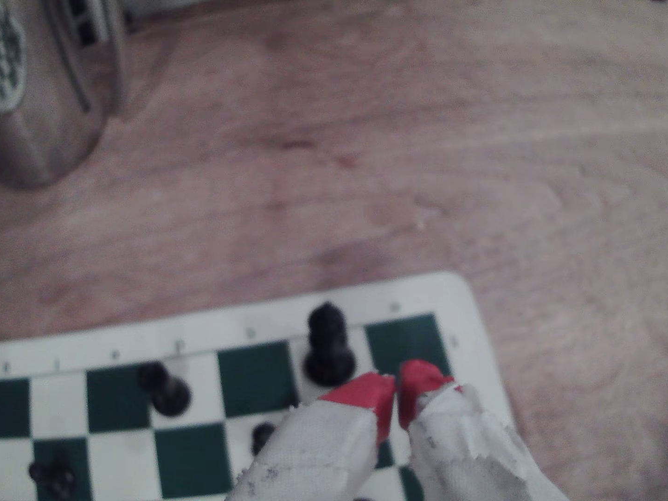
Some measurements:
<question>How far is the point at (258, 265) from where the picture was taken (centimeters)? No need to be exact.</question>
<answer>about 31 centimeters</answer>
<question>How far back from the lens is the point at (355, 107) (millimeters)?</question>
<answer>about 379 millimeters</answer>
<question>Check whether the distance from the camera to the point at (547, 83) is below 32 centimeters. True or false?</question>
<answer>false</answer>
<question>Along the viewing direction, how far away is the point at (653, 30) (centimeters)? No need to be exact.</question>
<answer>about 47 centimeters</answer>
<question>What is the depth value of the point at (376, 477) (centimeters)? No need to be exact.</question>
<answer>about 24 centimeters</answer>
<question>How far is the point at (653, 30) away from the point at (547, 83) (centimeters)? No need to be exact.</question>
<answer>about 21 centimeters</answer>
